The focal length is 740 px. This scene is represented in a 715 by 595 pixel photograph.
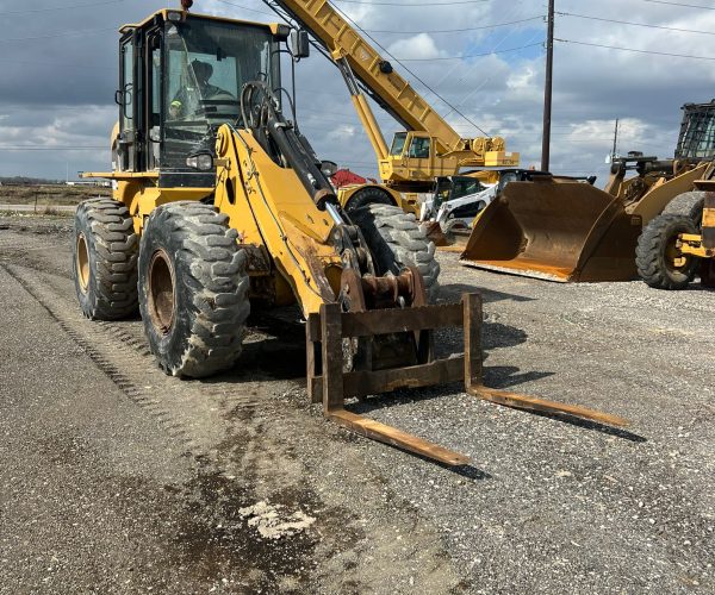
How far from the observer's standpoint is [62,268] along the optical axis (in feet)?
42.4

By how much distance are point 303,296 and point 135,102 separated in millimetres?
3661

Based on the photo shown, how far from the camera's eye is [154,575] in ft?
9.60

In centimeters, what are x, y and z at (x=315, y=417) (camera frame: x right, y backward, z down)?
(-27, -472, 77)

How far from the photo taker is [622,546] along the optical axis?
122 inches

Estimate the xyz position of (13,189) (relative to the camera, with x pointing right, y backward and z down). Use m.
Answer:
(-26.61, -57.06, -8.35)

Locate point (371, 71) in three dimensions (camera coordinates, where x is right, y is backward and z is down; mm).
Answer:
(409, -22000, -6738)

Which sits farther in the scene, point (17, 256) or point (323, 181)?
point (17, 256)

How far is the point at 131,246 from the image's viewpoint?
25.7 ft

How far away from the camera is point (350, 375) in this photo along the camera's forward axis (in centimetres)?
469

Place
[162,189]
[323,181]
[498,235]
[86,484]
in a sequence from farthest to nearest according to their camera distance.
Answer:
[498,235] → [162,189] → [323,181] → [86,484]

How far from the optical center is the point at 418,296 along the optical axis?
5.11 metres

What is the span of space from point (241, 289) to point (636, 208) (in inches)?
336

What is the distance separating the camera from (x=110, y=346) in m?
6.87

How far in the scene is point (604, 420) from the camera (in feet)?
14.0

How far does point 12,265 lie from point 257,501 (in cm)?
1124

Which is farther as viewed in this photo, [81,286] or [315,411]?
[81,286]

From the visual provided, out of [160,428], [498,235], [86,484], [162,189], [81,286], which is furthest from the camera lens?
[498,235]

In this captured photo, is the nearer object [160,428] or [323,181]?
[160,428]

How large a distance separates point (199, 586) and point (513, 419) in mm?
2370

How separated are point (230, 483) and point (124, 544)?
71cm

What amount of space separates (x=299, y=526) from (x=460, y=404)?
1838mm

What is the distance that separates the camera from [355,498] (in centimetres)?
356
